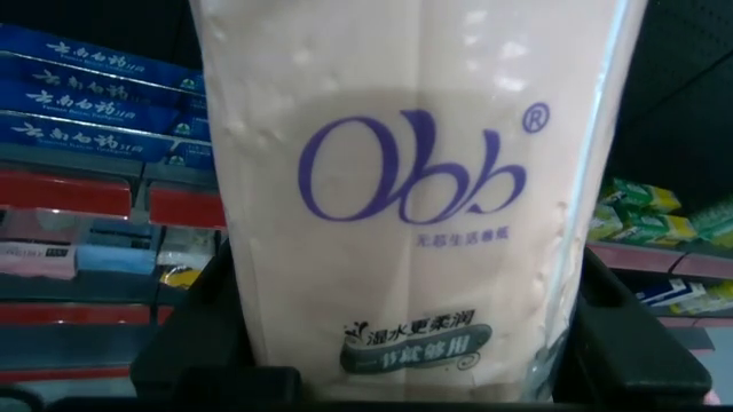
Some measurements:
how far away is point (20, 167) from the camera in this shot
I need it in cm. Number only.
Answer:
31.5
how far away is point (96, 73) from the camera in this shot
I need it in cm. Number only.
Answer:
33.7
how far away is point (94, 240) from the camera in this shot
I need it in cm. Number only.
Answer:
65.7
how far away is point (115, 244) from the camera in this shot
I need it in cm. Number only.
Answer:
66.6
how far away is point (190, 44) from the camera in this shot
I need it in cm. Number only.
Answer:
46.2
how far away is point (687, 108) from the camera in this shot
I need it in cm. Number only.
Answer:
80.8
